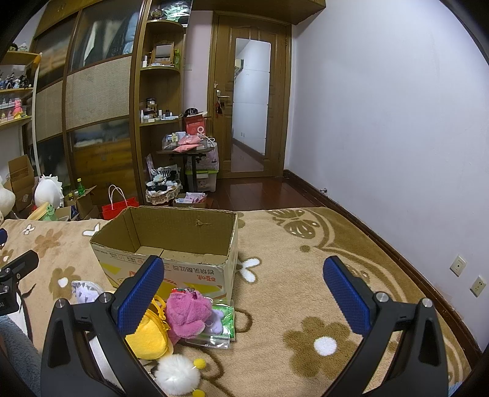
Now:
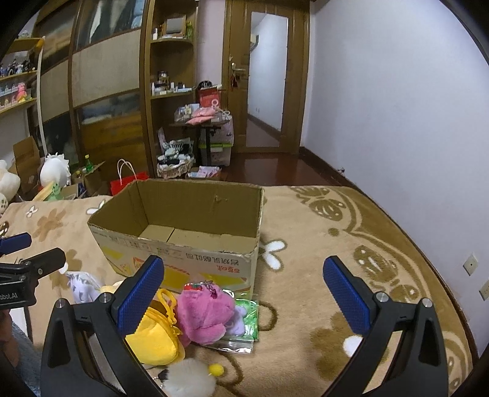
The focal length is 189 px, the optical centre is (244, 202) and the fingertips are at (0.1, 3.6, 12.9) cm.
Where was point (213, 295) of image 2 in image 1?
[194, 296]
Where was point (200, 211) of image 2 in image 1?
[184, 234]
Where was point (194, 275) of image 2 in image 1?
[180, 284]
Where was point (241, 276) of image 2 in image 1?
[217, 284]
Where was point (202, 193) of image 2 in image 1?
[186, 218]
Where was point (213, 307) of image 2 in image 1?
[194, 305]
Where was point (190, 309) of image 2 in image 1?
[176, 308]
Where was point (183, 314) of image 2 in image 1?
[171, 313]
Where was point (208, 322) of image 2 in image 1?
[190, 317]
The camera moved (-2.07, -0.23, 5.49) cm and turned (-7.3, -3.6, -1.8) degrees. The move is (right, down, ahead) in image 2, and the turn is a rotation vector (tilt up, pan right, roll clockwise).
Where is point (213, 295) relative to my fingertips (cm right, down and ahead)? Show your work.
Match in image 1: (194, 296)
Lens distortion: too large to triangulate
Depth ≈ 15.8 cm
Right of the camera ≈ -2.8 cm
Down from the camera ≈ 8.6 cm
Offset = (right, down, depth) - fingertips = (-2.8, 8.6, 15.8) - (0.1, 3.6, 12.9) = (-2.9, 5.0, 2.9) cm
Is that point where the fingertips would close? no
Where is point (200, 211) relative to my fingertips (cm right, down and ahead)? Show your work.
Match in image 1: (184, 234)
Lens distortion: small
Corrected for the turn = (184, 234) rotated by (7.3, 3.6, 1.8) degrees = (197, 208)
Shift in x = 197 - 200 = -3 px, too small to triangulate
Depth ≈ 33.1 cm
Right of the camera = (x - centre x) × depth / focal length = (200 - 244) × 33.1 / 189 = -7.7 cm
Down from the camera = (y - centre y) × depth / focal length = (211 - 202) × 33.1 / 189 = 1.6 cm
Offset = (right, down, depth) - fingertips = (-7.7, 1.6, 33.1) - (0.1, 3.6, 12.9) = (-7.8, -2.0, 20.2) cm
Is that point where the fingertips would close? no
